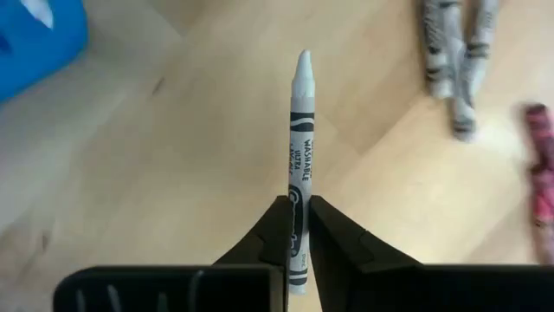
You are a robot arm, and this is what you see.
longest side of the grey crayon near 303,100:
8.5 centimeters.
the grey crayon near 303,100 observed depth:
9.1 centimeters.
